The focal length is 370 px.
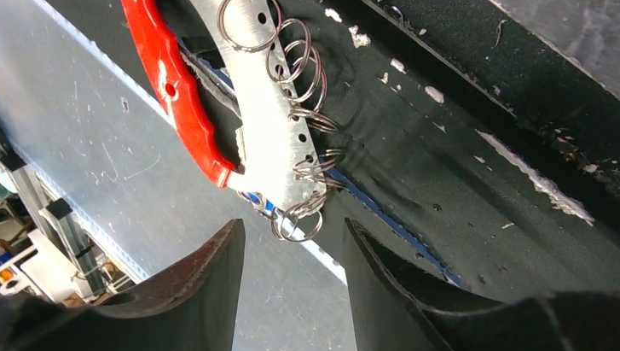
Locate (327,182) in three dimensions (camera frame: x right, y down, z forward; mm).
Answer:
(7, 3, 165)

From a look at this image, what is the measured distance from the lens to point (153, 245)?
15.62 inches

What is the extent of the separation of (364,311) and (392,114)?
0.070 m

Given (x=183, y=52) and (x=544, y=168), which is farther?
(x=183, y=52)

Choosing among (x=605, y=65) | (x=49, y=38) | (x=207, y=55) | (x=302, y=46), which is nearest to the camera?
(x=605, y=65)

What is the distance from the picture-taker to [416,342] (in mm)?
60

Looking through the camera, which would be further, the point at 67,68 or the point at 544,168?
the point at 67,68

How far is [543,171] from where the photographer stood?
0.118 meters

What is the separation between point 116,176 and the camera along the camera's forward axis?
1.116 feet

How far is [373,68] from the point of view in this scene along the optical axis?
0.130 meters

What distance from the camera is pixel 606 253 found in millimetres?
119

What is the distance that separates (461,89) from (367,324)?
0.083 meters

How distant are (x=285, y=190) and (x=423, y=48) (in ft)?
0.291

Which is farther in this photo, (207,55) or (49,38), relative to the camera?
(49,38)

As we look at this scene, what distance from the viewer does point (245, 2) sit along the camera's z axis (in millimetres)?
139

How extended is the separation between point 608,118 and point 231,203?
19.3 cm

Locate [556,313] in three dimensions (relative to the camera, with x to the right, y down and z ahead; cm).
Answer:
(2.3, 1.3, 3.4)

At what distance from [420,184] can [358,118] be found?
1.40 inches

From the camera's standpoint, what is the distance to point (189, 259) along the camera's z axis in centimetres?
10.2

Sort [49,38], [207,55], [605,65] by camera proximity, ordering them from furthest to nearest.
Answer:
[49,38] > [207,55] > [605,65]

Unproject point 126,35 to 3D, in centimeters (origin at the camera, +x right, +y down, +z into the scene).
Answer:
(-10.1, -7.7, 19.9)

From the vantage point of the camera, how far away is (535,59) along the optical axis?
117 millimetres
